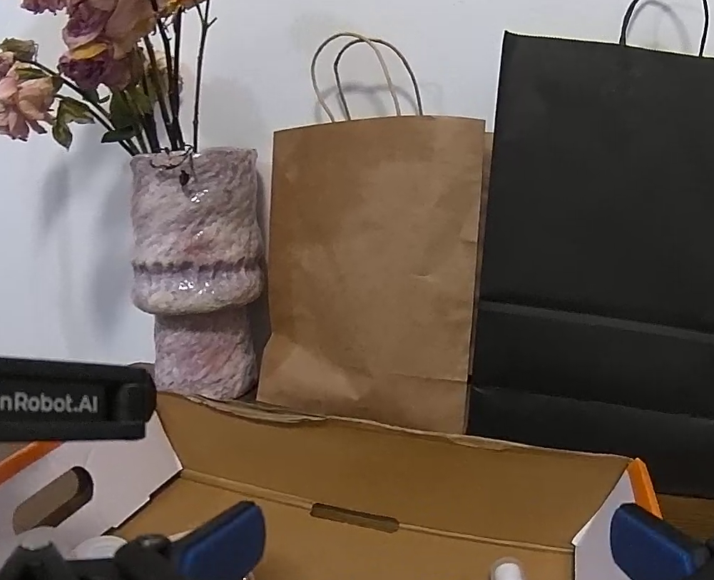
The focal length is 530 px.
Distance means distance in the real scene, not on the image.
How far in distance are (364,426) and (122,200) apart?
1.661ft

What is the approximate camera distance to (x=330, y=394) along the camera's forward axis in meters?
0.469

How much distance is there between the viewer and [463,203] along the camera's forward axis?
0.423 metres

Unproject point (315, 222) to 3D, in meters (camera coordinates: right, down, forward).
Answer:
(-0.038, -0.061, 0.481)

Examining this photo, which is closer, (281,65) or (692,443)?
(692,443)

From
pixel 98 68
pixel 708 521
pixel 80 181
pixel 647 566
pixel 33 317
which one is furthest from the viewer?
pixel 33 317

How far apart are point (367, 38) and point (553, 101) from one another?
0.751 feet

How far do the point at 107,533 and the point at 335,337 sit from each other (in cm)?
25.7

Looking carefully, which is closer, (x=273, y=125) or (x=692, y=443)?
(x=692, y=443)

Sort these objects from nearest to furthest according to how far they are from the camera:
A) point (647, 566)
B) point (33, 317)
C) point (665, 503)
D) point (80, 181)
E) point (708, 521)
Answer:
point (647, 566) < point (708, 521) < point (665, 503) < point (80, 181) < point (33, 317)

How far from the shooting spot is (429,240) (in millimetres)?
429

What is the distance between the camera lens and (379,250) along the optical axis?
0.444m

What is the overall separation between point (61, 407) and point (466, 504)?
9.70 inches

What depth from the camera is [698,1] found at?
363 mm

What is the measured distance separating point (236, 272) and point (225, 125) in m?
0.187

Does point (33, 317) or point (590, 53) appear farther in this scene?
point (33, 317)

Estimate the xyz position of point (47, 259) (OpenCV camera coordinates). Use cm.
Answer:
(-48.5, -6.8, 72.8)

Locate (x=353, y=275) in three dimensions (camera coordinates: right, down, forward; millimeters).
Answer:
(-3, -13, 457)

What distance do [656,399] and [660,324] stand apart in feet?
0.184

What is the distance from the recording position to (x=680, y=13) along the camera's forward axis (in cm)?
37.4

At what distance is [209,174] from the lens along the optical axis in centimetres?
45.9

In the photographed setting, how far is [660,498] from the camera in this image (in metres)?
0.325

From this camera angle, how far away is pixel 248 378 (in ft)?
1.746
